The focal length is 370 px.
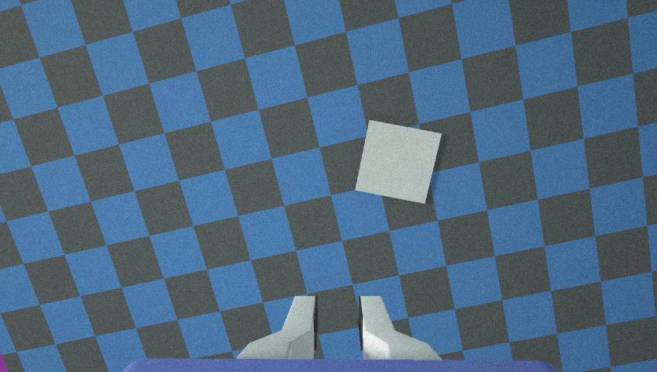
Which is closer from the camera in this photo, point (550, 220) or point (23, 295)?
point (550, 220)

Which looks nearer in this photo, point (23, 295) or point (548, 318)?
point (548, 318)

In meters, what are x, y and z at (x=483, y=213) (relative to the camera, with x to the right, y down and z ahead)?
(0.166, 0.030, 0.398)

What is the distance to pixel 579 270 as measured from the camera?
1.327 ft

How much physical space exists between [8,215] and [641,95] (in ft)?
2.270

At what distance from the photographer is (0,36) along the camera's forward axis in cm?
38.9

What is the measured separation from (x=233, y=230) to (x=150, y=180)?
0.348 ft

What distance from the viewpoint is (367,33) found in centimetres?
37.1

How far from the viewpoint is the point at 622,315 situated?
411 mm

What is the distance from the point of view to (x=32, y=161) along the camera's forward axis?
0.412m

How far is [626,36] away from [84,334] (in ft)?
2.210

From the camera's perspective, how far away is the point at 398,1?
0.364 m

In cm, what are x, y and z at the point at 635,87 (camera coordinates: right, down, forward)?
(30.4, -9.8, 36.8)

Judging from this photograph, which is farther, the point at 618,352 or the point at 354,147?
the point at 618,352

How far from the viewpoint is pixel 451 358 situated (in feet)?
1.415

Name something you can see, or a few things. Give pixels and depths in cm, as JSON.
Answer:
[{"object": "tile", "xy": [397, 161], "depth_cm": 38.6}]

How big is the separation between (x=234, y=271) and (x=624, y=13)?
18.77 inches

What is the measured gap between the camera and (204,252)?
42.2 centimetres
